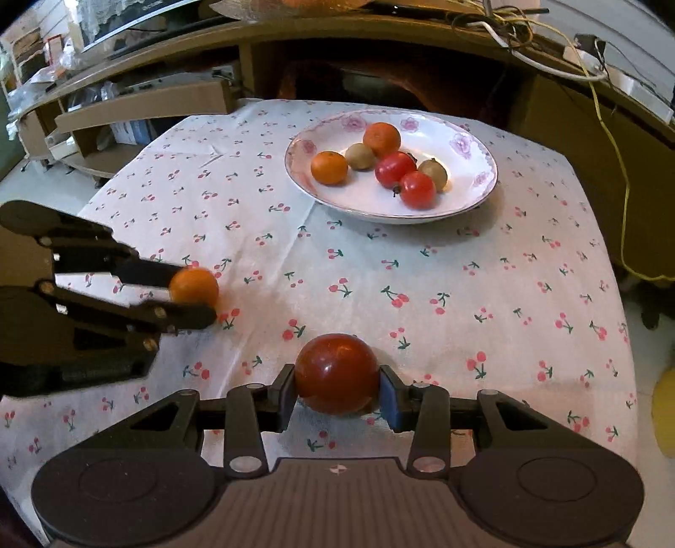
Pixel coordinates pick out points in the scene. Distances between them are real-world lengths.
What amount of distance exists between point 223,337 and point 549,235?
0.27m

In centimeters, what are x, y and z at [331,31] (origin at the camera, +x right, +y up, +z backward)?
(-1.0, 32.6, -28.1)

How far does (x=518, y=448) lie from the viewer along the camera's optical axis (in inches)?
2.13

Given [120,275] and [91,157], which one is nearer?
[120,275]

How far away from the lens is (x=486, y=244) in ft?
0.72

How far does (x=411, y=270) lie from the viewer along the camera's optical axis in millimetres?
209

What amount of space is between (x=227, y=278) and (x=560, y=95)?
434mm

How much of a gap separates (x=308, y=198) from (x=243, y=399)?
0.21 m

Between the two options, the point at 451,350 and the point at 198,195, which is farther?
the point at 198,195

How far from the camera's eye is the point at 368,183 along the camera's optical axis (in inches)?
10.03

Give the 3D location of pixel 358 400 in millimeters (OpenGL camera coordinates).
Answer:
(8, -44, -128)

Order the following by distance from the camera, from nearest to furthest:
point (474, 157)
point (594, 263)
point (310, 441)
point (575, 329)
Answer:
point (310, 441)
point (575, 329)
point (594, 263)
point (474, 157)

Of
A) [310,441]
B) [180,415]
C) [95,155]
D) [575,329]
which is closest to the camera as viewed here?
[180,415]

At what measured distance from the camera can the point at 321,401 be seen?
0.418 ft

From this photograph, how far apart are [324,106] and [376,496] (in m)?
0.44

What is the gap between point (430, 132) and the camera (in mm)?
279

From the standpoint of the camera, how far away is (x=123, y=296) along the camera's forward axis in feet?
0.67

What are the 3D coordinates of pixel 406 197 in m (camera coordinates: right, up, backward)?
(0.050, 0.075, -0.223)

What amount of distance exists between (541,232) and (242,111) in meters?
0.41

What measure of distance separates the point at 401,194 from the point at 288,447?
189mm

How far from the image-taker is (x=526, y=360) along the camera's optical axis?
16.4 cm

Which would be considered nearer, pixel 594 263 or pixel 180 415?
pixel 180 415

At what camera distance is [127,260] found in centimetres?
15.5
